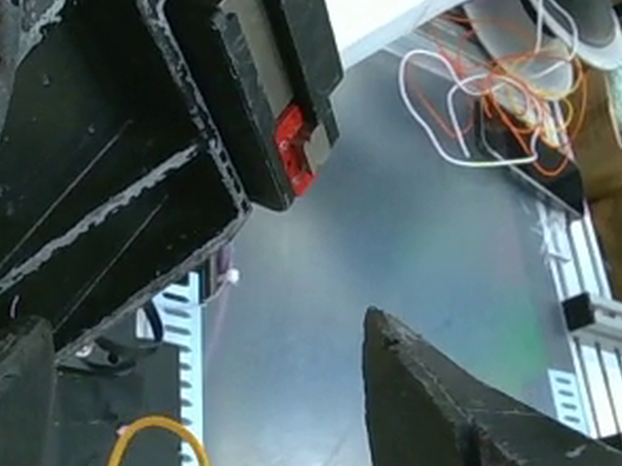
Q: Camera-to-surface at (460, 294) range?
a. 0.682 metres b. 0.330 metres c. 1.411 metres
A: a
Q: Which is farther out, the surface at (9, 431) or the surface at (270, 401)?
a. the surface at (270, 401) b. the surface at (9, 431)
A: a
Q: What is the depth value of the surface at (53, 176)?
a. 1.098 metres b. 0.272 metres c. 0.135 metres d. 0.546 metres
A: c
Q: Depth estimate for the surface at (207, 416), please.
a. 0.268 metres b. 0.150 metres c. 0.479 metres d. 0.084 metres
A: c
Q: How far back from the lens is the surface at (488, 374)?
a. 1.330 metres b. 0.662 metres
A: b
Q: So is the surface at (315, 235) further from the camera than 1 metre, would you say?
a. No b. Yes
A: a
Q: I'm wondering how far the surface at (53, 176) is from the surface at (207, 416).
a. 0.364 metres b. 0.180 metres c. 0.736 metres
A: a
